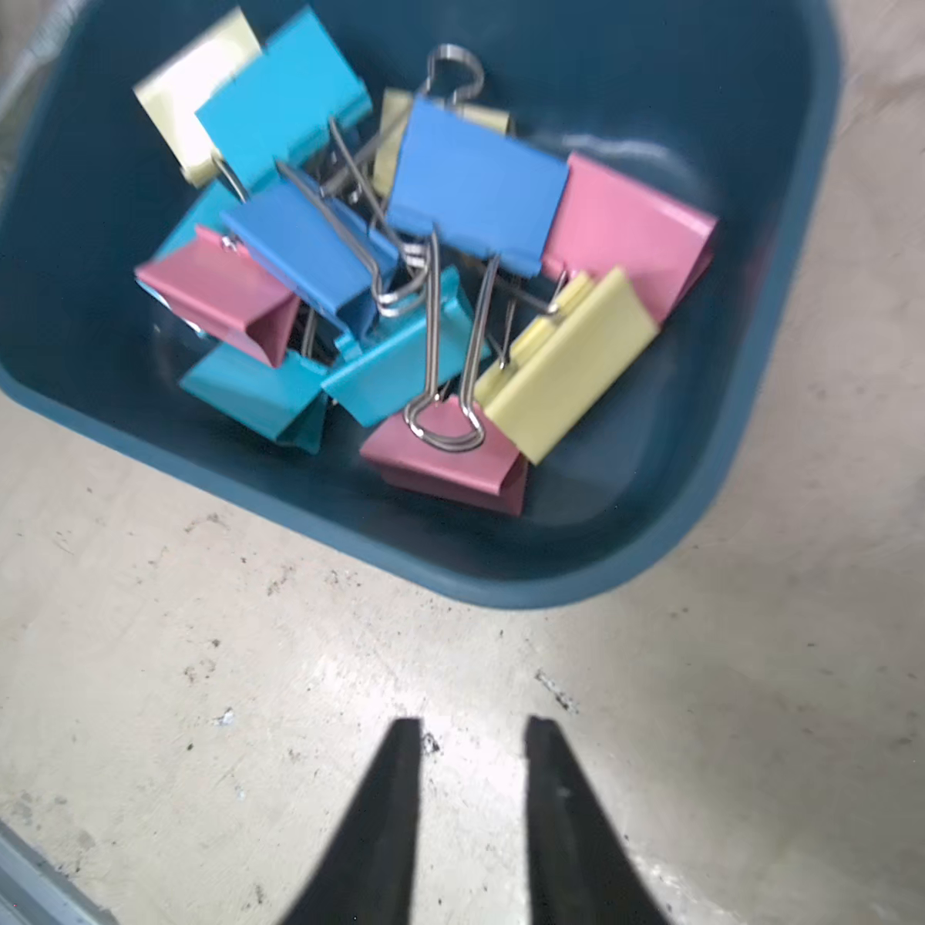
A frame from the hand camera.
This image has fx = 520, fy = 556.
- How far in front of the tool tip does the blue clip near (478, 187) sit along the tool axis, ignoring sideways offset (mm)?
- 119 mm
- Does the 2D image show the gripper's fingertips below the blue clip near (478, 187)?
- yes
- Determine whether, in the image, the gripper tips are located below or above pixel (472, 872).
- above
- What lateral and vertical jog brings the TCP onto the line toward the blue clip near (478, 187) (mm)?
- right 0 mm and up 86 mm
